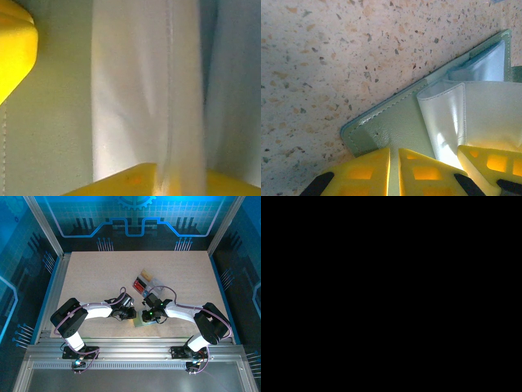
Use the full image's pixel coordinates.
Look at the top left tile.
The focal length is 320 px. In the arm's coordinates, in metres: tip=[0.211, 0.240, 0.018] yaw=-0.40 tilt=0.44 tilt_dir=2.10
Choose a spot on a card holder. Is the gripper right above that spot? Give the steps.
Card holder: pixel (50, 106)
Going straight down, the gripper lands at: (168, 175)
Offset right in the picture ≈ -0.047 m
Offset up in the picture ≈ 0.014 m
Picture right, in the arm's axes = (cos(yaw), sin(yaw)) = (cos(-0.40), sin(-0.40)) = (0.921, -0.389)
Picture up, in the arm's axes = (-sin(yaw), cos(yaw)) = (0.389, 0.921)
Move = offset right * picture right + offset up * picture up = -0.047 * (0.921, -0.389) + 0.014 * (0.389, 0.921) = (-0.038, 0.031) m
Target = tip + move = (0.211, 0.240) + (-0.038, 0.031) = (0.173, 0.271) m
Distance to move = sqrt((-0.038)^2 + 0.031^2) = 0.049 m
Lined up (within 0.02 m)? 0.049 >= 0.02, so no
